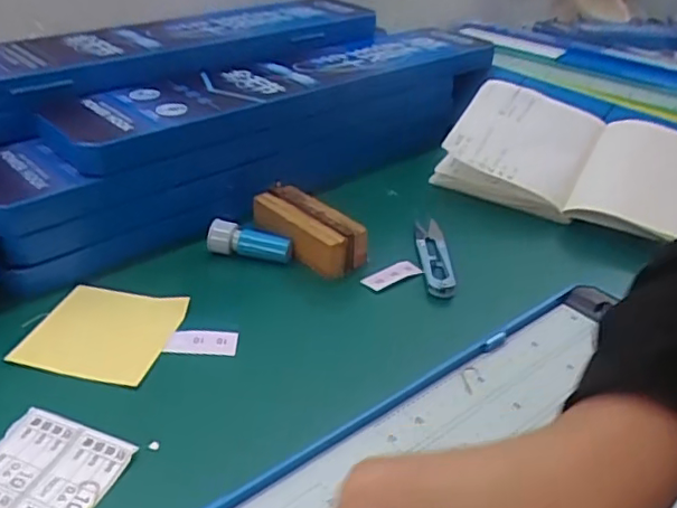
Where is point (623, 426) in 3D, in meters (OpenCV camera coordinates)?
(0.086, 0.052, 0.193)

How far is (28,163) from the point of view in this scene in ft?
1.446

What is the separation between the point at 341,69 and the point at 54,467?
0.414m

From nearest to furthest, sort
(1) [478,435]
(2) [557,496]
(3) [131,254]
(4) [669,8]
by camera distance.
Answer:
(2) [557,496] → (1) [478,435] → (3) [131,254] → (4) [669,8]

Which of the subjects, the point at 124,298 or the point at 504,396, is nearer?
the point at 504,396

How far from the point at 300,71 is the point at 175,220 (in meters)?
0.179

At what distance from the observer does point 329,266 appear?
1.529 feet

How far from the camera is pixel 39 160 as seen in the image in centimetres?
44.4

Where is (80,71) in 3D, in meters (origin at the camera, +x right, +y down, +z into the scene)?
(-0.197, -0.139, 0.490)

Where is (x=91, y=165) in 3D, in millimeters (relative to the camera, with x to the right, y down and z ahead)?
(-168, -61, 438)

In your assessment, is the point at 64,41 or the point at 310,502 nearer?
the point at 310,502

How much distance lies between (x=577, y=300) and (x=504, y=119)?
0.737 feet

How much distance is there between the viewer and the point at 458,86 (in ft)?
2.140

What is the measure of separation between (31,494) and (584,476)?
24.9 centimetres

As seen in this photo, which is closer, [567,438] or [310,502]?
[567,438]

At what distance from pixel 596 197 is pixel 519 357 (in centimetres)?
29.7

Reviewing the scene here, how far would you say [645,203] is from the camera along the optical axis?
2.092ft

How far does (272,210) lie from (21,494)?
0.261 m

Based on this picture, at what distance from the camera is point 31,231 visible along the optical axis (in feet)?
1.354

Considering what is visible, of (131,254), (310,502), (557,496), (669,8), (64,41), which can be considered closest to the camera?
(557,496)

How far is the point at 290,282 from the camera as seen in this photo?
477 millimetres

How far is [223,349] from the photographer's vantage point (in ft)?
1.302

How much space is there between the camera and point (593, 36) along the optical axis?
922 millimetres
